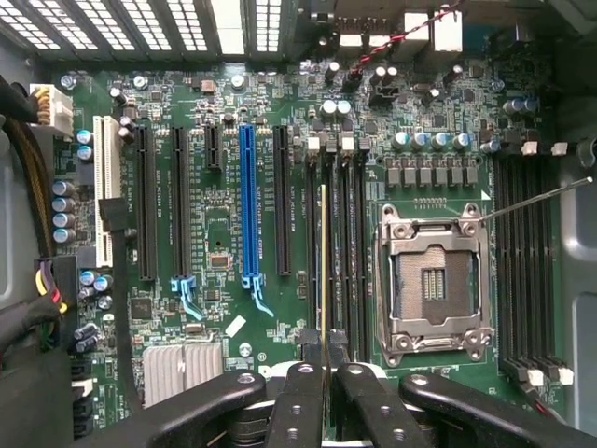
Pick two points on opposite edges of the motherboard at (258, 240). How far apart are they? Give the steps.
True size ≈ 28.5 cm
Edges: (59, 251), (513, 226)
Apparent size = √((513 − 59)² + (251 − 226)²) = 455 px
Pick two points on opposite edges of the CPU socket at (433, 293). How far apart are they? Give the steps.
True size ≈ 8.3 cm
Edges: (431, 219), (436, 351)
Apparent size = √((436 − 431)² + (351 − 219)²) = 132 px
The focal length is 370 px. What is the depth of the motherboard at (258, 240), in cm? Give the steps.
Distance = focal length × true size / apparent size = 370 × 28.5 / 455 = 23.2 cm
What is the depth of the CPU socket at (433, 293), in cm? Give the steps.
Distance = focal length × true size / apparent size = 370 × 8.3 / 132 = 23.3 cm
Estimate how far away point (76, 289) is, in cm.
21.5
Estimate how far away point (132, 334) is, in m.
0.220
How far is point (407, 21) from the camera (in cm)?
20.8
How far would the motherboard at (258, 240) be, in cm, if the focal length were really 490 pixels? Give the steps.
Distance = focal length × true size / apparent size = 490 × 28.5 / 455 = 30.7 cm
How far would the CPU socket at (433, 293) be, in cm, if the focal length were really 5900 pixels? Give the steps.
Distance = focal length × true size / apparent size = 5900 × 8.3 / 132 = 371.0 cm
